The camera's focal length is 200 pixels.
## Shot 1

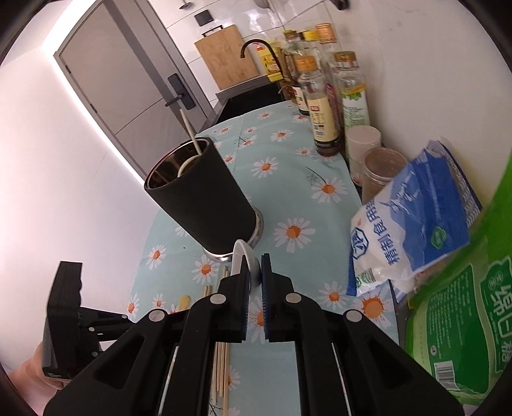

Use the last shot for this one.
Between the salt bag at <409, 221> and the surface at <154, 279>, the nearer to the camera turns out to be the salt bag at <409, 221>.
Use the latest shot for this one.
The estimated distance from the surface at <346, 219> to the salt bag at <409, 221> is 5 inches.
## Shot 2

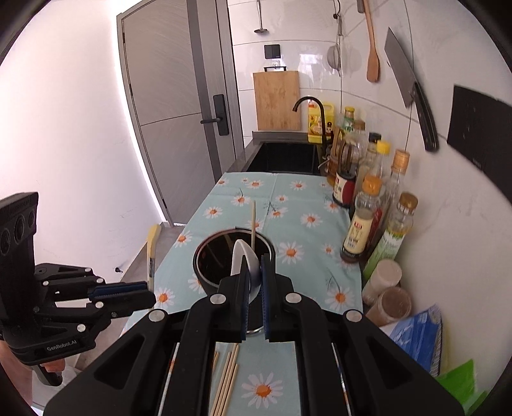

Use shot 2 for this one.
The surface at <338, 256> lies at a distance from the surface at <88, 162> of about 62 inches.
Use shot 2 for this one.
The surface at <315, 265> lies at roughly 16 inches from the camera.
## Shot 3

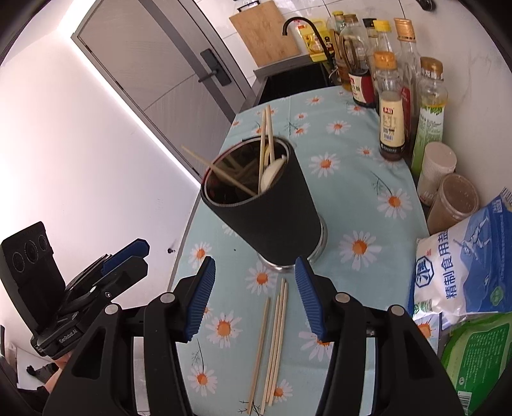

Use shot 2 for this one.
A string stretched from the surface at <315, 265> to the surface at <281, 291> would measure 14 inches.
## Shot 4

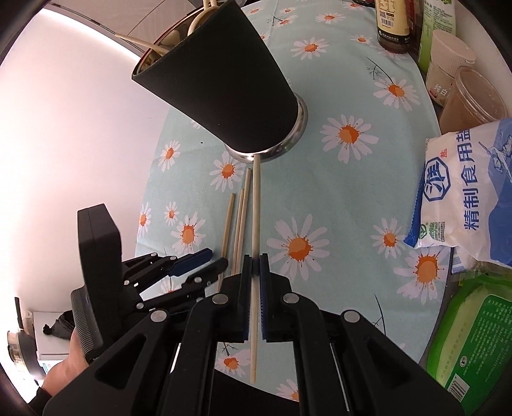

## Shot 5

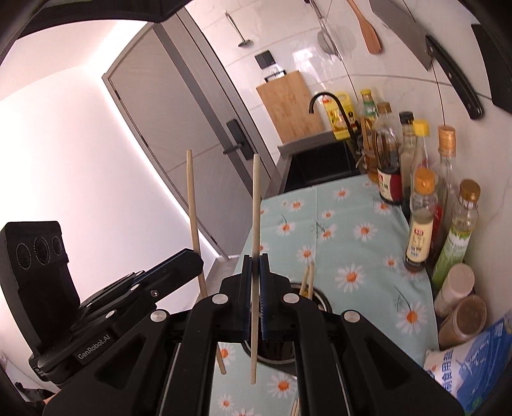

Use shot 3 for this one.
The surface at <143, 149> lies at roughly 55 inches from the camera.
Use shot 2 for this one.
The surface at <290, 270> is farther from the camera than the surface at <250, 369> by 6 inches.
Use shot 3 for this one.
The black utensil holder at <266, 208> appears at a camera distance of 7 inches.
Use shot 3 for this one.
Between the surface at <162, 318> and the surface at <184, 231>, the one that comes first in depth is the surface at <162, 318>.
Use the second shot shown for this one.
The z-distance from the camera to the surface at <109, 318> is 4 inches.
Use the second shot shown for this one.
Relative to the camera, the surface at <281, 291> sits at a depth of 3 inches.
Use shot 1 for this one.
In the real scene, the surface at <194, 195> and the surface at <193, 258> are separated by 7 inches, point to point.
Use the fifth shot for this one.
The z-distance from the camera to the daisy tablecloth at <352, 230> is 17 inches.
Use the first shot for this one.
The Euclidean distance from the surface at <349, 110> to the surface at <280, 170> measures 7 inches.
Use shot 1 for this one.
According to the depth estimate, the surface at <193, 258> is 13 inches from the camera.
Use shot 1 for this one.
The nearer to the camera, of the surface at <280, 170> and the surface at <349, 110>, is the surface at <349, 110>.
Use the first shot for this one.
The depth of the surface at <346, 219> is 11 inches.
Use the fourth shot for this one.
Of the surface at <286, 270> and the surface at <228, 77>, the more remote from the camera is the surface at <286, 270>.
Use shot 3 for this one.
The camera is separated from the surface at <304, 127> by 18 inches.
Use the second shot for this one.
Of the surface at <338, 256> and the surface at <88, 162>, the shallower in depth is the surface at <338, 256>.
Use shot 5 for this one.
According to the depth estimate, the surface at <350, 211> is 19 inches from the camera.
